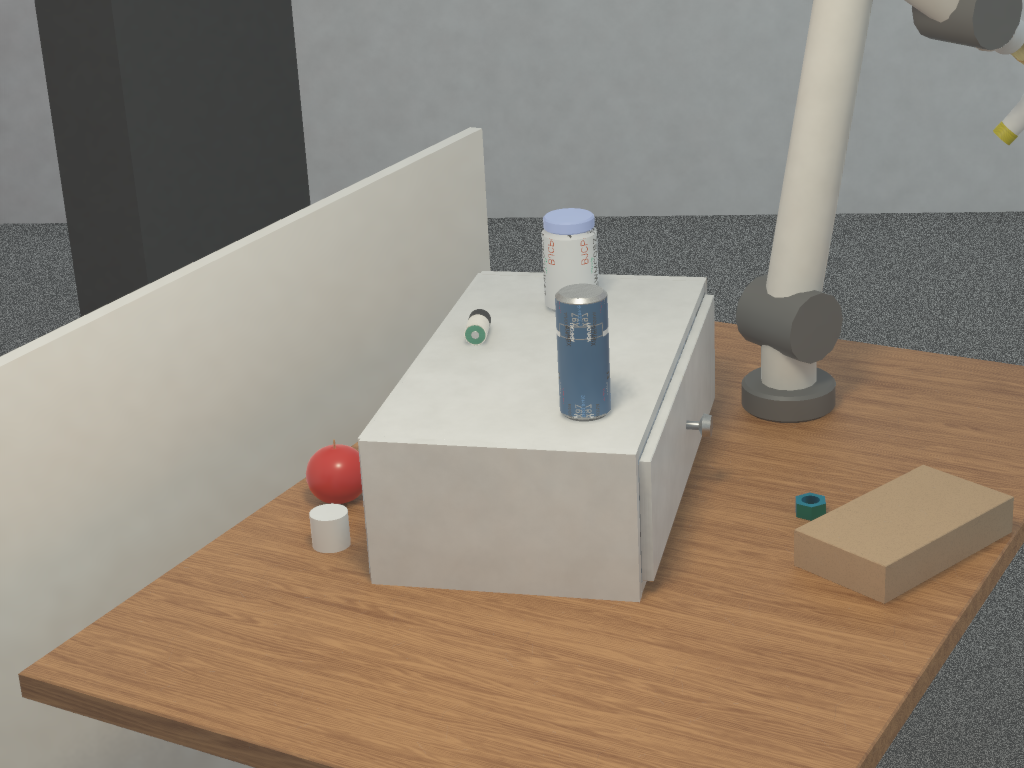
The distance of the box at (903,533) from the battery at (477,327) is about 0.53 m.
Looking through the camera, pixel (993,2) is about 2.25 m away.
From the viewpoint of this photo, pixel (727,312) is 4.47 m away.
The distance of pixel (691,467) from the nut at (810,506) is about 0.17 m.
The 3D distance between the cylinder at (330,528) and pixel (727,312) comes to 2.54 m.
In this image, the depth of the box at (903,533) is roughly 1.95 m.
The straight-line distance between pixel (993,2) and pixel (268,618) is 1.11 m.
